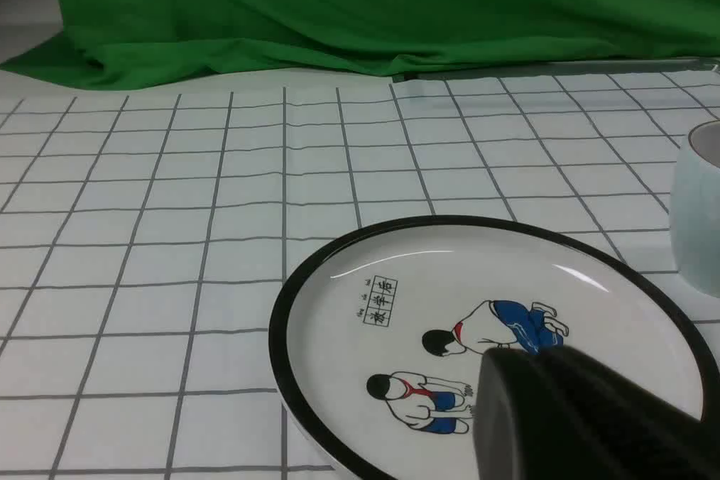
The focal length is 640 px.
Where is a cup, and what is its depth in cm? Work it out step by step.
Location: (705, 209)
Opposite edges: (701, 124), (701, 291)
Size in pixels = 291 - 124 = 167 px
Actual size ≈ 8.7 cm
Depth = focal length * actual size / size in pixels = 640 * 8.7 / 167 = 33.3 cm
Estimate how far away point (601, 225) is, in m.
0.394
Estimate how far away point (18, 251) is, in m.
0.397
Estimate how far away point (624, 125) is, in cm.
49.9
